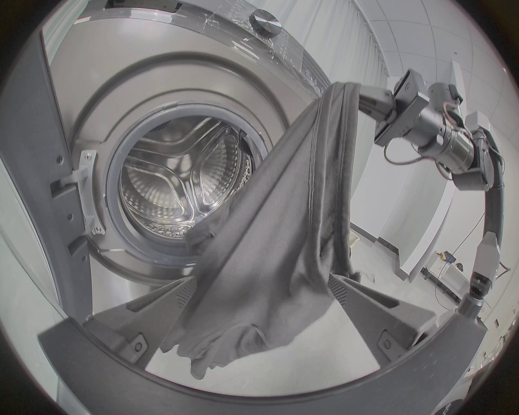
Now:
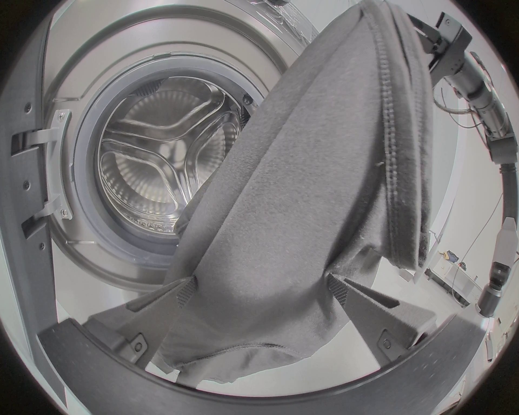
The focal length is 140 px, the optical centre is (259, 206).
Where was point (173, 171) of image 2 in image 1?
[180, 181]
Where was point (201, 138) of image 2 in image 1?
[205, 150]
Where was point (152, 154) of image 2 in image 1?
[161, 167]
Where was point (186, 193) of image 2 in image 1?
[192, 199]
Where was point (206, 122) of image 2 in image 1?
[209, 136]
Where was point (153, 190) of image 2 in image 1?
[163, 198]
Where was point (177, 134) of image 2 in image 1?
[183, 149]
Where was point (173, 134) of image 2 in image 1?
[180, 149]
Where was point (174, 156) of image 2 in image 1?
[181, 168]
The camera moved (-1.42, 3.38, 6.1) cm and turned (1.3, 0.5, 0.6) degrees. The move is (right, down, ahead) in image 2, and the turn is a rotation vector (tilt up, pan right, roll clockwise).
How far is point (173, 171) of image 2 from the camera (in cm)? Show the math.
In image 1: (180, 181)
Lens distortion: too large to triangulate
Depth ≈ 39.5 cm
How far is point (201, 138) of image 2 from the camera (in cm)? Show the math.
In image 1: (205, 150)
Lens distortion: too large to triangulate
Depth ≈ 40.5 cm
